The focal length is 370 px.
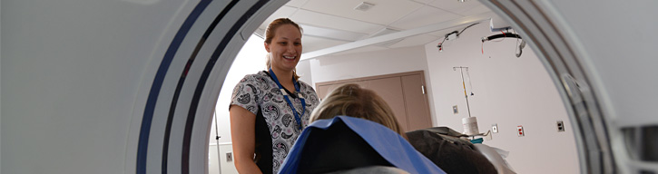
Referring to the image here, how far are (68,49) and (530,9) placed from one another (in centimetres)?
41

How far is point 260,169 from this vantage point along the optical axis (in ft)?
2.99

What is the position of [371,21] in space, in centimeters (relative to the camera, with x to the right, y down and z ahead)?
(40, -62, 346)

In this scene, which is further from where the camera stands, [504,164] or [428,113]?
[428,113]

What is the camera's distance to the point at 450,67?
4.08 metres

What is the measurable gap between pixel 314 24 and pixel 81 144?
10.3 ft

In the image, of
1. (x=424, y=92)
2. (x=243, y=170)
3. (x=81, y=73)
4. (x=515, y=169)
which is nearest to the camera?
(x=81, y=73)

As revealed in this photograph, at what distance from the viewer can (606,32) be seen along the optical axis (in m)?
0.26

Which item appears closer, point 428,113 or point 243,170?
point 243,170

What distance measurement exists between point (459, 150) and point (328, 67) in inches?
143

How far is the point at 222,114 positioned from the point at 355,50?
1616mm

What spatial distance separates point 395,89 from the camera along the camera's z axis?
14.8 ft

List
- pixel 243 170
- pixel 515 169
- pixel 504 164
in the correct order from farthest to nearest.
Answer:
pixel 515 169
pixel 504 164
pixel 243 170

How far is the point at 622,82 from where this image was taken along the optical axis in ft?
0.84

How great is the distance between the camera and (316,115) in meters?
0.65

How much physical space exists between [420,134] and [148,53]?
808 millimetres

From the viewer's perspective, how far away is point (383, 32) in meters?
3.82

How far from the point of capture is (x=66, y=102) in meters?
0.34

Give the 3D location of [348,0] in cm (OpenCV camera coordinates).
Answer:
(15, -68, 288)

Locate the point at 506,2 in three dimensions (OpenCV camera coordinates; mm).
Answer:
(155, -74, 321)

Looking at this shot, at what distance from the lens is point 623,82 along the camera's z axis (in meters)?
0.26

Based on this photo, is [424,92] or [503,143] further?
[424,92]

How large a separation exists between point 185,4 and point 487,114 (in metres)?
3.74
